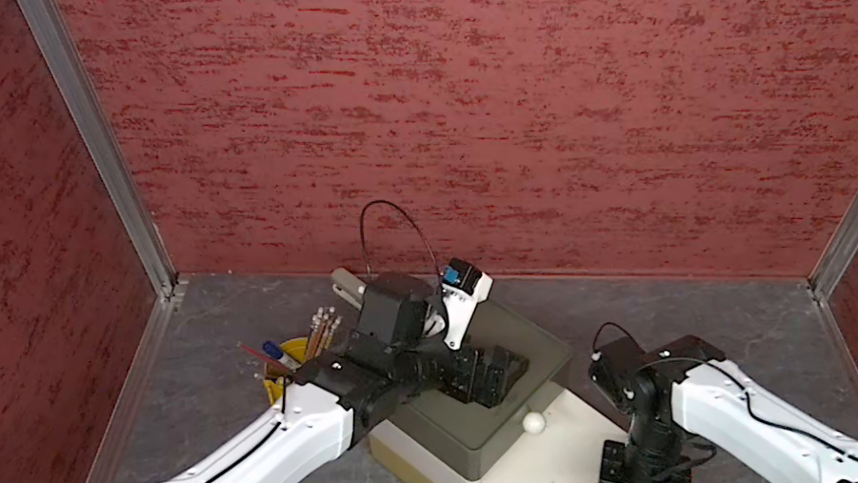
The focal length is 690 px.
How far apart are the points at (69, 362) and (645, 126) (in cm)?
91.0
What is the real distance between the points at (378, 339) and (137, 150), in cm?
65.8
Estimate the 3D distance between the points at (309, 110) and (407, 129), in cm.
14.5
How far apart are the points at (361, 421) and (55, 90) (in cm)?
71.1
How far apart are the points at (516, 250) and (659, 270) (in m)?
0.268
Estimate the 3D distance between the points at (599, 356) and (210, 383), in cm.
64.4
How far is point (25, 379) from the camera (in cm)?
88.2
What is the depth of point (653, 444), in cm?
72.7
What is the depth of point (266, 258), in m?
1.235
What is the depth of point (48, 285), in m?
0.930
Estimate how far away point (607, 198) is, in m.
1.133
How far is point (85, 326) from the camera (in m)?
1.025
